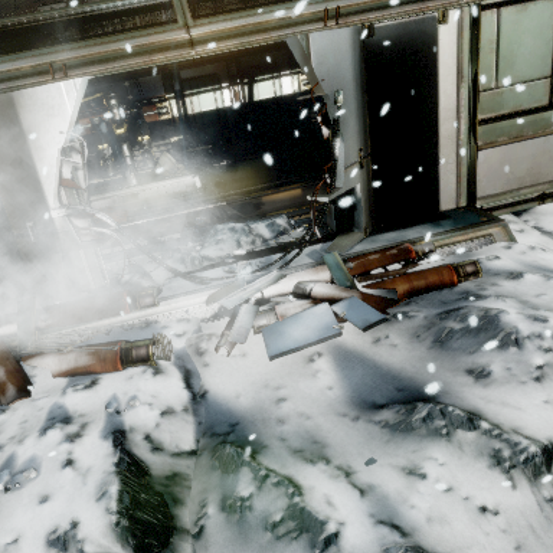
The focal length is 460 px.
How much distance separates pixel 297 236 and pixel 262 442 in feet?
12.2

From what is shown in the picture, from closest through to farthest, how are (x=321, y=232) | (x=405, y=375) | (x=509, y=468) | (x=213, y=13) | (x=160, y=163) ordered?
(x=509, y=468), (x=405, y=375), (x=321, y=232), (x=213, y=13), (x=160, y=163)

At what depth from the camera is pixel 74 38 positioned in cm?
940

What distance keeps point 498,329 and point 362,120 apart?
3140mm

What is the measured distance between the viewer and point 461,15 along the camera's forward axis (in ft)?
19.8

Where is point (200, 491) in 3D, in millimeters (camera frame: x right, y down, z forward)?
(-616, 1697, 3697)

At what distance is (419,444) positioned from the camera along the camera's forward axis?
356 centimetres

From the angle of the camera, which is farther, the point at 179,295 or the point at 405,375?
the point at 179,295

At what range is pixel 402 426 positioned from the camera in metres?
3.72

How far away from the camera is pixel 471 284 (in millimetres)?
5378

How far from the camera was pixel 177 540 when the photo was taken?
3.33 metres

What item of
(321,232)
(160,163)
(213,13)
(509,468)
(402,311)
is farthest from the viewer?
(160,163)

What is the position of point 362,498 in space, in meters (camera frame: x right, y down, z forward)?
(0.55, 1.48, 3.25)

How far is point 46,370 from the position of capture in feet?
16.2

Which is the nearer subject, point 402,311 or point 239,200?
point 402,311

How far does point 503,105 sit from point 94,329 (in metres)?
6.13

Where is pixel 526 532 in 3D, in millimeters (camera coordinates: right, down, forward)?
(1553, 1603, 3197)

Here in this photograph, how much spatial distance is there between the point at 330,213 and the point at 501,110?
8.70ft

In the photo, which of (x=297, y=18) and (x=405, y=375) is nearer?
(x=405, y=375)

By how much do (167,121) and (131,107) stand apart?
113 centimetres

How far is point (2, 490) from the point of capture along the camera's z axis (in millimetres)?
3256

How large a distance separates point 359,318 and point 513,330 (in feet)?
4.46

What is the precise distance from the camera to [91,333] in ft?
17.1
